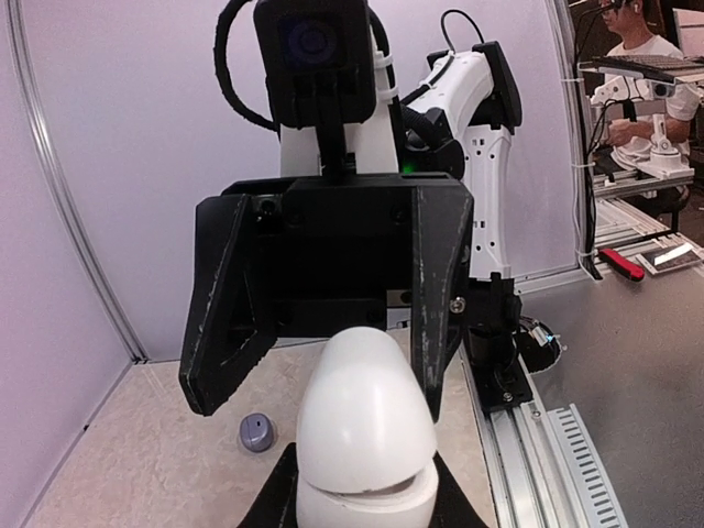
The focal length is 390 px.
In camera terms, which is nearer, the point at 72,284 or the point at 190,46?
the point at 190,46

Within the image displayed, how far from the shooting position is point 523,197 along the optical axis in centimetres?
65.0

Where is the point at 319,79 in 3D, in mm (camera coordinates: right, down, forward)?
(-11, -59, 115)

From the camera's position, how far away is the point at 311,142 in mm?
155

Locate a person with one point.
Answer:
(644, 50)

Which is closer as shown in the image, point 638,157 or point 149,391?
point 149,391

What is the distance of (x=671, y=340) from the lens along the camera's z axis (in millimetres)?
436

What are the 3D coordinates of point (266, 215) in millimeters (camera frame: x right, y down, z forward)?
(-33, -19, 147)

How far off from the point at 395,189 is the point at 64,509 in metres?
0.685

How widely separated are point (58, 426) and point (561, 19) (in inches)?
46.09

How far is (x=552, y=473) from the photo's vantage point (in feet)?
1.127

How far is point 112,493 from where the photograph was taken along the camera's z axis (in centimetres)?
44.0

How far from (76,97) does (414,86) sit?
2.202 ft

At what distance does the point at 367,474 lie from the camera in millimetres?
62

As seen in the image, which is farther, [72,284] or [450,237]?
[72,284]

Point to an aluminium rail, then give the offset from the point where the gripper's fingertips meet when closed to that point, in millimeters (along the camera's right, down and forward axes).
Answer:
[539, 440], offset (217, 156, 295)

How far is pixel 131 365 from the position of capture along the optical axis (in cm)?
81.2

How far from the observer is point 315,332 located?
0.167 metres

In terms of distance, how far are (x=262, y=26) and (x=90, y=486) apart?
0.682 m
